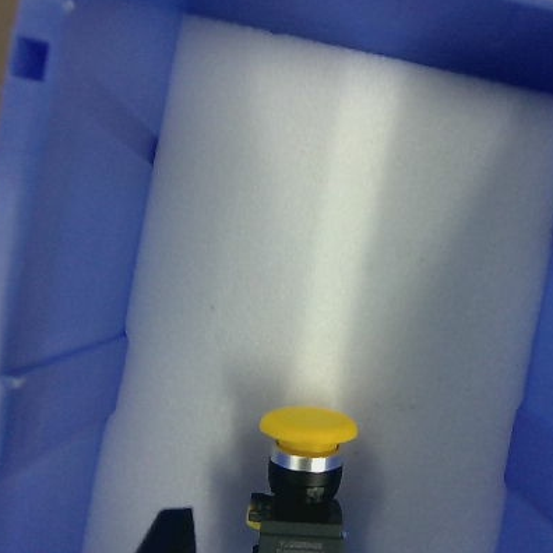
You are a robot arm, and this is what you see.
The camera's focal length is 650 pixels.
What's the physical length of the yellow button?
Approx. 41 millimeters
